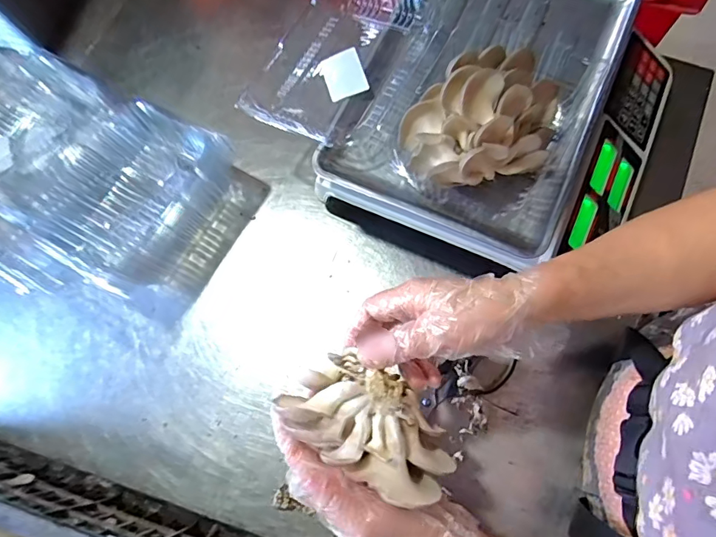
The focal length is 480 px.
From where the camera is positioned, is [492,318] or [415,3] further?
[415,3]

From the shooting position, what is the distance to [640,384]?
0.385m

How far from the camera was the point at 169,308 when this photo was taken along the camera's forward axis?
1.860 feet

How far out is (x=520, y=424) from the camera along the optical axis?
48.8cm

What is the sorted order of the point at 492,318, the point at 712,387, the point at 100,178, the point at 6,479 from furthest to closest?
the point at 100,178
the point at 6,479
the point at 492,318
the point at 712,387

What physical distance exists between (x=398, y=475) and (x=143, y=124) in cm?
47.0

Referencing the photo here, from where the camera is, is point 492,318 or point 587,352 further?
point 587,352

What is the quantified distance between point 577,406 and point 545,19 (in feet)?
1.378

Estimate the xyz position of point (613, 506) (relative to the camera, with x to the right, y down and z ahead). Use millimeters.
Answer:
(210, 195, 377)

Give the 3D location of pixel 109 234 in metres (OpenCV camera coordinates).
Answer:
(-0.278, -0.038, 0.563)

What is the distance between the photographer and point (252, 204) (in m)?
0.593

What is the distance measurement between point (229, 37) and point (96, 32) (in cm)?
19.2

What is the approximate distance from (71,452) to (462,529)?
1.407 ft

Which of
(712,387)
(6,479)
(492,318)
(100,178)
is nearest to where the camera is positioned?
(712,387)

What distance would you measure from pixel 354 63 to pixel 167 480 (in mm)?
477

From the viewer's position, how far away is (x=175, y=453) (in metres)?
0.522

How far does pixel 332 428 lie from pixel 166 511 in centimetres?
26.6

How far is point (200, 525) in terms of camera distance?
48.0 cm

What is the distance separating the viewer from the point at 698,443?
22.5 centimetres

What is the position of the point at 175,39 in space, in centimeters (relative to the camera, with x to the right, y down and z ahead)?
(-24.7, -31.3, 67.7)

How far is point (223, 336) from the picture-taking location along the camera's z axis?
0.554 meters

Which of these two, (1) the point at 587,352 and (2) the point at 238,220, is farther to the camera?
(2) the point at 238,220

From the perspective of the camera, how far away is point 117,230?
56.7 cm
